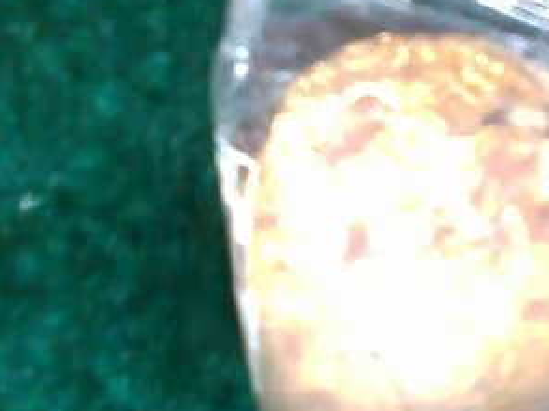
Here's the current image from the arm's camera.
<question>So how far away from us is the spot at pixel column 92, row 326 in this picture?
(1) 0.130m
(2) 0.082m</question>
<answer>(1)</answer>
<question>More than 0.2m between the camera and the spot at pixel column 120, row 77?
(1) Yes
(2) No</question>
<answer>(2)</answer>
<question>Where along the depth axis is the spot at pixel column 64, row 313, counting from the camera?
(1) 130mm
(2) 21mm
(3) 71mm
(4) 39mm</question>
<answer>(1)</answer>
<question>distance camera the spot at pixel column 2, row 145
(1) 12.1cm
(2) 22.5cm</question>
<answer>(1)</answer>
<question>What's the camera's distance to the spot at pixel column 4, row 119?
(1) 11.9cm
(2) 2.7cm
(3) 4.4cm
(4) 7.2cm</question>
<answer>(1)</answer>
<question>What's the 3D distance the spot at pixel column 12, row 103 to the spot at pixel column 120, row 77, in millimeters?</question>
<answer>12mm.</answer>
